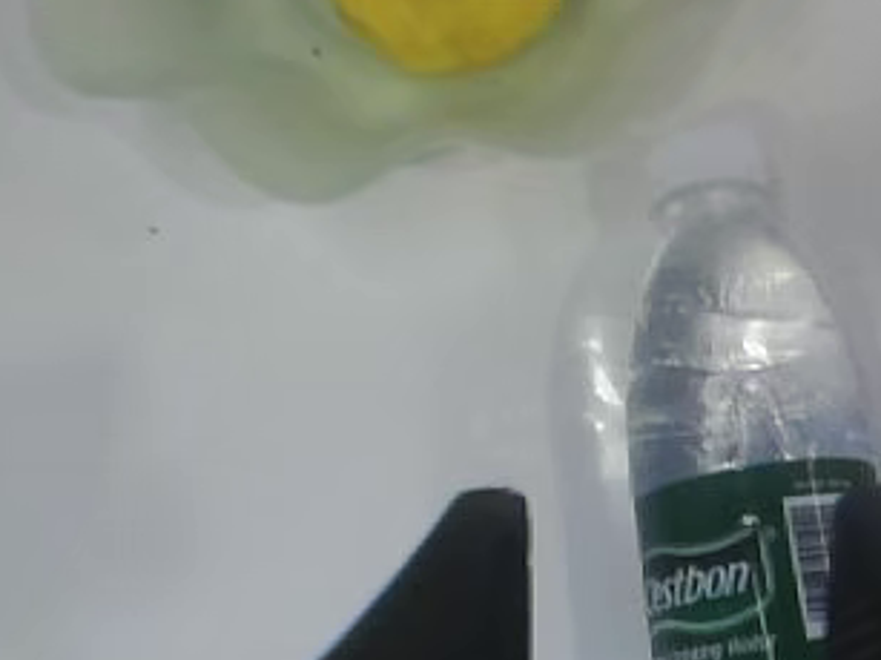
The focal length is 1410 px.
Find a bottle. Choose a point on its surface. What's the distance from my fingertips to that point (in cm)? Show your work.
Where the fingertips would meet: at (679, 592), depth ≈ 12.0 cm
Bottle: at (750, 437), depth ≈ 32.7 cm
Forward = object depth - fingertip depth = 32.7 - 12.0 = 20.7 cm
Right of the fingertips ≈ 2.0 cm
Down from the fingertips ≈ 1.8 cm
Total distance = √(forward² + right² + down²) = √(20.7² + 2.0² + 1.8²) = 20.9 cm
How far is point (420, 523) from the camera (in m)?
0.376
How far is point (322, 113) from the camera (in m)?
0.406
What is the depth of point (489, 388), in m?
0.389
